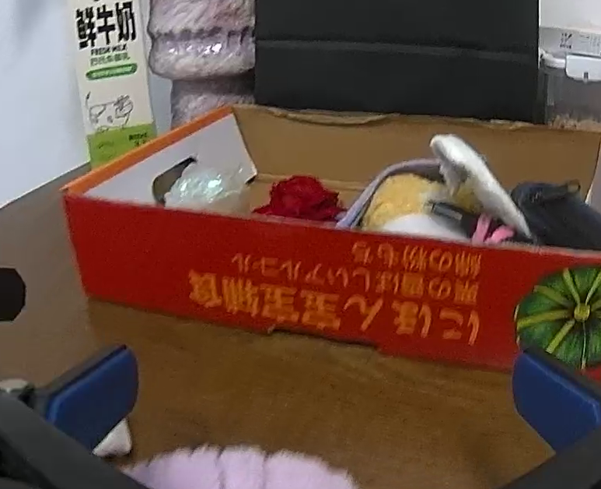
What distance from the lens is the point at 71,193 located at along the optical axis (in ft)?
1.055

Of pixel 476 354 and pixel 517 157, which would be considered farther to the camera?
pixel 517 157

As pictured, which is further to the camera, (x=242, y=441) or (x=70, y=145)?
(x=70, y=145)

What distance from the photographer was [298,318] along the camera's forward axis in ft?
0.961

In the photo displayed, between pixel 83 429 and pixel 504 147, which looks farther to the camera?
pixel 504 147

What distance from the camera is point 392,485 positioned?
210 millimetres

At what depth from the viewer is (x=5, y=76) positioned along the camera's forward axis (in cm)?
78.4

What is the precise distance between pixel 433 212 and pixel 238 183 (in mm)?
133

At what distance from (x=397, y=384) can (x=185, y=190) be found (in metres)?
0.197

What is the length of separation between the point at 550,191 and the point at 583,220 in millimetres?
22

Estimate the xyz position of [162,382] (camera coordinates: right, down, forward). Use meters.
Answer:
(-0.068, 0.068, 0.274)

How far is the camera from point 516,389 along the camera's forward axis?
0.418ft

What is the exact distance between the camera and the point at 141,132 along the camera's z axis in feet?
1.822

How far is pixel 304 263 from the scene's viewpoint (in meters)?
0.275

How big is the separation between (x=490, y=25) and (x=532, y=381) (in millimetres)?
370

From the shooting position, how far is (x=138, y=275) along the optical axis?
0.321m

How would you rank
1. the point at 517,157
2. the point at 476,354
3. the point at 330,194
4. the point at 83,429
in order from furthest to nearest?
the point at 517,157 → the point at 330,194 → the point at 476,354 → the point at 83,429

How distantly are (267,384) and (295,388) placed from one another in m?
0.014

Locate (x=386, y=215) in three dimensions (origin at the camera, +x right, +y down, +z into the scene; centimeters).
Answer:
(4.8, -1.6, 32.4)

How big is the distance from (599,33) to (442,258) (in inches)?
11.32

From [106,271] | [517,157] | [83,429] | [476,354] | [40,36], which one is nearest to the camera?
[83,429]

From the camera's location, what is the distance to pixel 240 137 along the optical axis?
0.509m

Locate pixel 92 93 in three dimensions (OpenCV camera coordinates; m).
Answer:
(-0.205, -0.144, 0.526)
